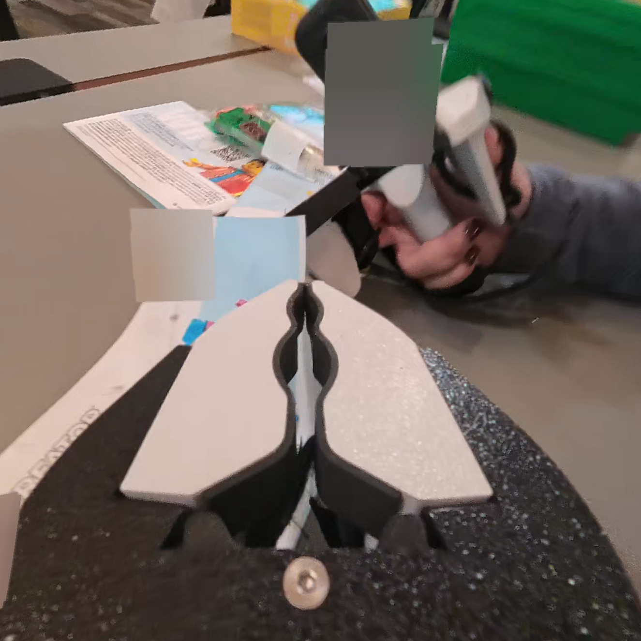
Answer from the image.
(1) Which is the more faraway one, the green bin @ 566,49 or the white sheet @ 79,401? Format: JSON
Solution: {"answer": "green bin"}
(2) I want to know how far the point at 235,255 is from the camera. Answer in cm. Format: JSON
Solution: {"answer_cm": 14.3}
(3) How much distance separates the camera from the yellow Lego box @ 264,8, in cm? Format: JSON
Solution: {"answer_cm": 56.9}
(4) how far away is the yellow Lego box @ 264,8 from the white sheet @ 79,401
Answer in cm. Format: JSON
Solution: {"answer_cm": 63.7}
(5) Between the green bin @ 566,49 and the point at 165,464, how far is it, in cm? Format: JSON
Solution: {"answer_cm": 65.3}
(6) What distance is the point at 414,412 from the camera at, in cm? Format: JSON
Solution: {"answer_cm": 8.0}
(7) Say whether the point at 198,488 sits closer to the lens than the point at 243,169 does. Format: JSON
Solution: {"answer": true}
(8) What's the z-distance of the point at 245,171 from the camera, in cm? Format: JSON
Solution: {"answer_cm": 34.0}
